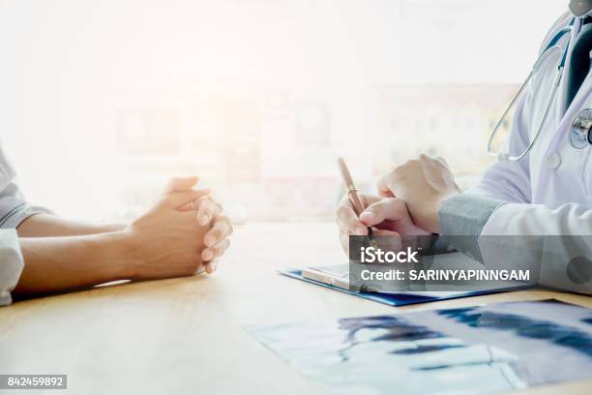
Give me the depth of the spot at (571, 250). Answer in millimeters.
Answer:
From the viewpoint of this photo, the spot at (571, 250) is 1003 millimeters away.
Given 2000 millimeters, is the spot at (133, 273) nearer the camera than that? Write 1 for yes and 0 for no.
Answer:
1
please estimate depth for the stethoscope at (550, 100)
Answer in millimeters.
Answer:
The z-distance from the camera to the stethoscope at (550, 100) is 1150 millimeters.
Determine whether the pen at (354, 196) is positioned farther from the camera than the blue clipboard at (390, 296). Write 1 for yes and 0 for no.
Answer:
1
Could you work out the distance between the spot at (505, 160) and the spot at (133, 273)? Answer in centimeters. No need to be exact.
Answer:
The distance of the spot at (505, 160) from the spot at (133, 273) is about 55 centimeters.
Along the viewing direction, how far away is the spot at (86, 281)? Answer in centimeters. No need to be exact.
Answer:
In this image, the depth of the spot at (86, 281) is roughly 108 centimeters.
